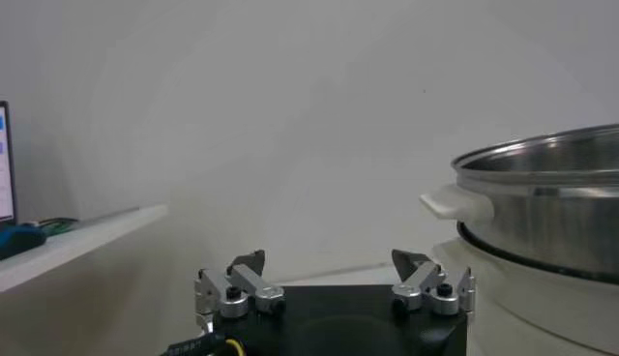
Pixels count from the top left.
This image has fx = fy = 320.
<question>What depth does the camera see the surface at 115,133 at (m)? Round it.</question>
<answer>0.66 m</answer>
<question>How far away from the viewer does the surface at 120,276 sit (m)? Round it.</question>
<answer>0.70 m</answer>
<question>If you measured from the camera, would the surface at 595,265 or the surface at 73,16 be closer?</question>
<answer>the surface at 595,265</answer>
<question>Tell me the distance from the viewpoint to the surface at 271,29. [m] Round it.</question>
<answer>0.60 m</answer>
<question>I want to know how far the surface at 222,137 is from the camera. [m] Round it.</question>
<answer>0.64 m</answer>
